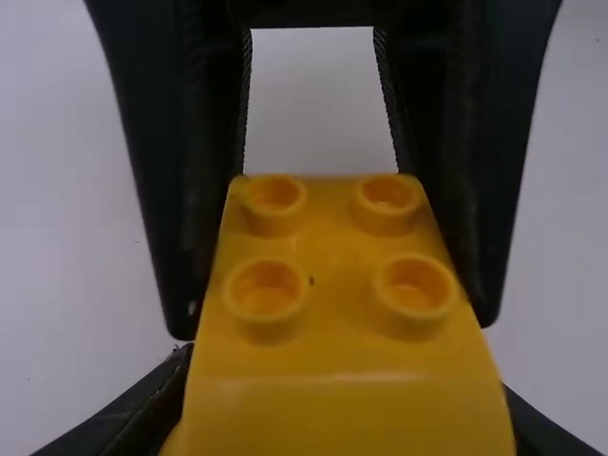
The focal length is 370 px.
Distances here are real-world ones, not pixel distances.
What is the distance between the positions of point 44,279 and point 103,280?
0.020 m

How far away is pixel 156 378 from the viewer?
0.070 metres

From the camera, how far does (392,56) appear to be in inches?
3.36

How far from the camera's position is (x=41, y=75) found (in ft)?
0.668

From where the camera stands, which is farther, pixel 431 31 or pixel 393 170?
pixel 393 170

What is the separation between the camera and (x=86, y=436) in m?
0.055

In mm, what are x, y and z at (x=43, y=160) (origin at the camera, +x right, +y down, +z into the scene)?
(-116, -31, 158)

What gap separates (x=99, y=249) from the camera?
0.419 ft

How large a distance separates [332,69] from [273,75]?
34 mm

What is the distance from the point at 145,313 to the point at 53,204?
6.7cm

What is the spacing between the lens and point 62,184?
148mm

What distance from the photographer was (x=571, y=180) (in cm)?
15.1

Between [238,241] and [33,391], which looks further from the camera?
[33,391]

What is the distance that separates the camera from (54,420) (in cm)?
9.3

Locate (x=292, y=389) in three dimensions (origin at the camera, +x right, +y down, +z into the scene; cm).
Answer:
(-0.2, 1.8, 4.2)

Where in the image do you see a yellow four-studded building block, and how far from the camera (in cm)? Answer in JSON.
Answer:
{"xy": [342, 351], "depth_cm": 4.4}

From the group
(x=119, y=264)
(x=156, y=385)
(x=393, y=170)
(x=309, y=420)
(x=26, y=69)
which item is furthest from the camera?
(x=26, y=69)

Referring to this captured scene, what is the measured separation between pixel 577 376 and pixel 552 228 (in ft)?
0.180
